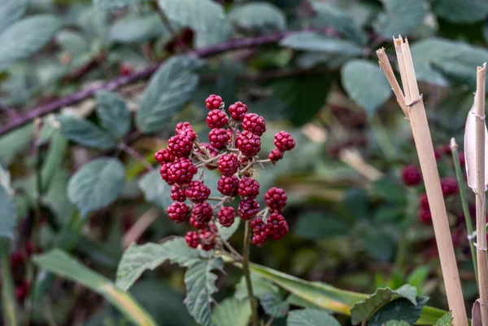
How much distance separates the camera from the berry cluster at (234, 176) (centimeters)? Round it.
34 centimeters
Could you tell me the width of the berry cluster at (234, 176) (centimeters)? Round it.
6 centimeters
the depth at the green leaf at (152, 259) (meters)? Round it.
0.38 meters
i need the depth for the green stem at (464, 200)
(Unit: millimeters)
352 millimeters
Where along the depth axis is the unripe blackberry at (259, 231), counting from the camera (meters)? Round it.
0.35 meters
